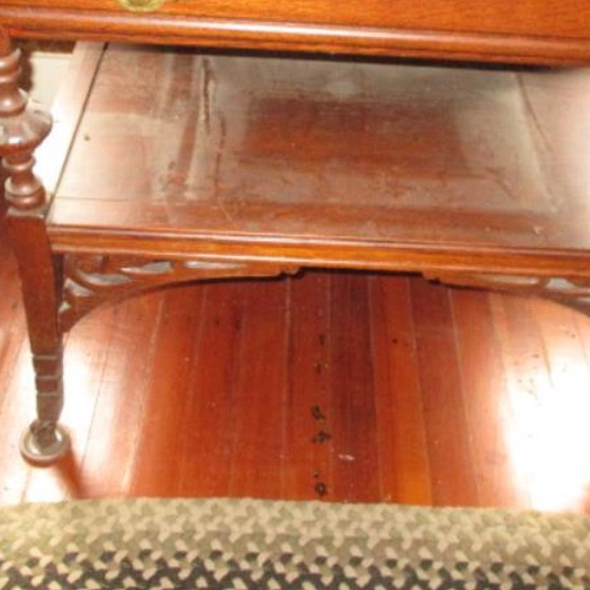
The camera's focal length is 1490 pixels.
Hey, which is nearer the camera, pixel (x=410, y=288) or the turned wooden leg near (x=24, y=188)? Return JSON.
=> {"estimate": "turned wooden leg near (x=24, y=188)"}
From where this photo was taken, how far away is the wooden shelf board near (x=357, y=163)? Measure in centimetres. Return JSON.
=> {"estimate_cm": 170.0}
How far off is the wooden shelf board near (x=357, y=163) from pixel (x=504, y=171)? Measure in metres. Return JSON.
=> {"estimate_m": 0.170}
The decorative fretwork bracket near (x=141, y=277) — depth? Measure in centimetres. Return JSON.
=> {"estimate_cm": 168.7}
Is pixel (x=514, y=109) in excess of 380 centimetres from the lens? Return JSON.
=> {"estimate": false}
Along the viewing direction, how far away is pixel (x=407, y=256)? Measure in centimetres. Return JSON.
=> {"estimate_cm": 162.4}
